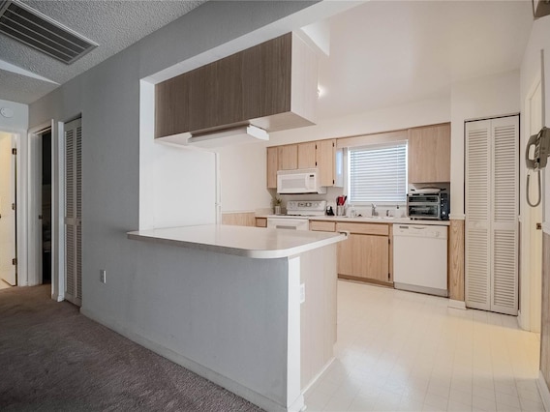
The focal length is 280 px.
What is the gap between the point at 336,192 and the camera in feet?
16.0

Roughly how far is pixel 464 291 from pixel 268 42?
3174 millimetres

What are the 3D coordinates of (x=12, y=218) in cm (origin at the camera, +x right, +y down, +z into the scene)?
(-351, 16, 389)

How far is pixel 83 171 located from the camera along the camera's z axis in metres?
2.85

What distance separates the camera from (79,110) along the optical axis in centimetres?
290

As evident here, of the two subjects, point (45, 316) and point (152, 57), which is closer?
point (152, 57)

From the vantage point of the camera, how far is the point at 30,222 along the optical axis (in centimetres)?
378

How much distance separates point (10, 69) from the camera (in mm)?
2753

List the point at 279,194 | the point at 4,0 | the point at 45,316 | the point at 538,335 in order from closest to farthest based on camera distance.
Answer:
the point at 4,0, the point at 538,335, the point at 45,316, the point at 279,194

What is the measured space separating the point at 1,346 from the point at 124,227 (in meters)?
1.28

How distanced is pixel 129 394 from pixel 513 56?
4032mm

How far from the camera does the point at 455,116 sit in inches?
120

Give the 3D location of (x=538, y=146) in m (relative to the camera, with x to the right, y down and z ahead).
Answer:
(1.48, -0.33, 1.52)

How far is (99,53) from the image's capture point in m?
2.49

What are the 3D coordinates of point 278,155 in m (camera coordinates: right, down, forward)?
(0.07, -0.94, 5.18)

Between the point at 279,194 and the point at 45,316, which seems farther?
the point at 279,194

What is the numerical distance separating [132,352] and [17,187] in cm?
310

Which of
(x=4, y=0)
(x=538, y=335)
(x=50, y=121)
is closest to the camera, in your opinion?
(x=4, y=0)

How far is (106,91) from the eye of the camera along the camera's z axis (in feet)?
8.46

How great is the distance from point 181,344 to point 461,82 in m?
3.72

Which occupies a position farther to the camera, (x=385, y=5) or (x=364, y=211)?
(x=364, y=211)

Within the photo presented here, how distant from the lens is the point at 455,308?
2.99 m

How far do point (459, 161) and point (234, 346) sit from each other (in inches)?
117
